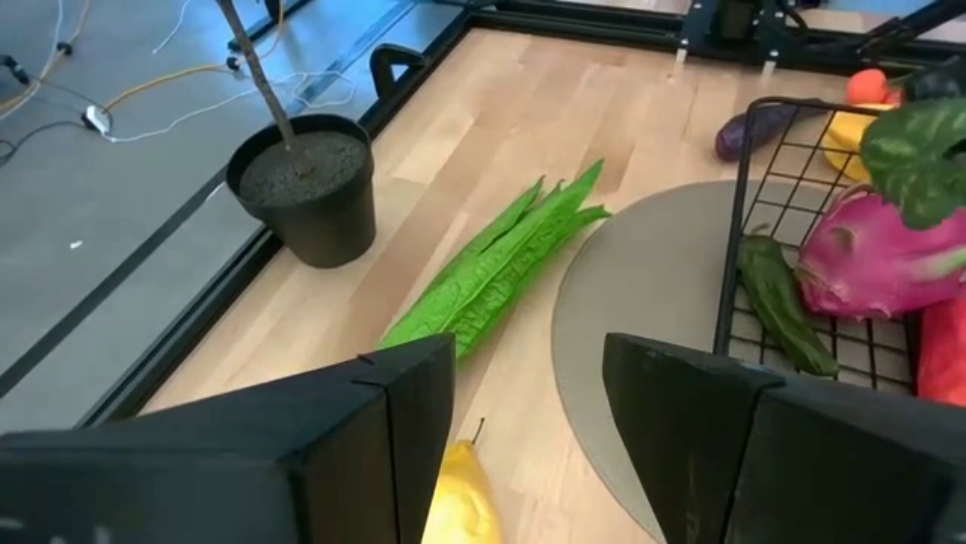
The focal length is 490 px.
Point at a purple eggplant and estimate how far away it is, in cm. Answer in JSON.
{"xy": [773, 115], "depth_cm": 57.2}
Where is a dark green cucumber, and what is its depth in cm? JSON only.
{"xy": [770, 281], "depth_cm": 40.9}
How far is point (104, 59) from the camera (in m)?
2.848
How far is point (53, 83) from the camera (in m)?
2.660
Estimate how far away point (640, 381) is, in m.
0.091
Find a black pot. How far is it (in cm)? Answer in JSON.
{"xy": [323, 225], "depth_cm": 43.7}
